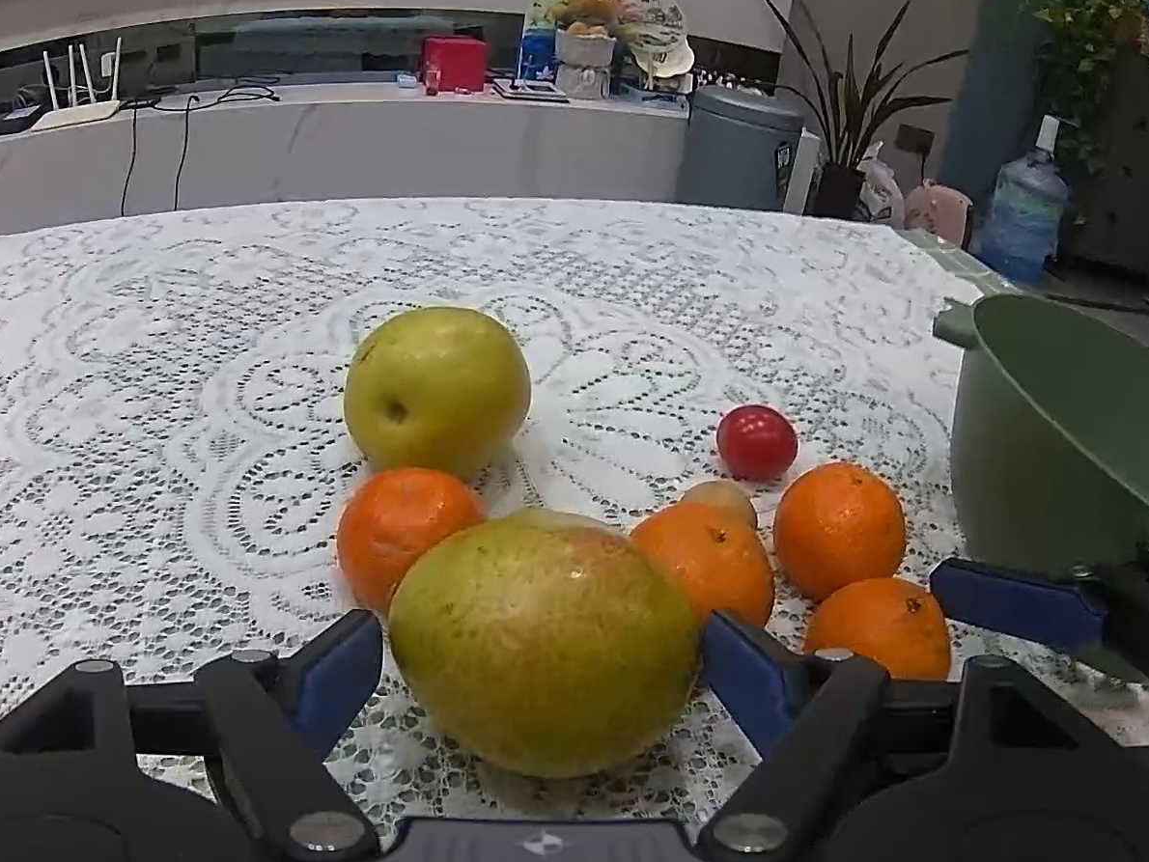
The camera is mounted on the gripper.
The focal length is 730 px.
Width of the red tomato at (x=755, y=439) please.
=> 32 millimetres.
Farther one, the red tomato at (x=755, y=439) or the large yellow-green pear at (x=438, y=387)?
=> The red tomato.
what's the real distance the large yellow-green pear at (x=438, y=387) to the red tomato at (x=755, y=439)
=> 120 millimetres.
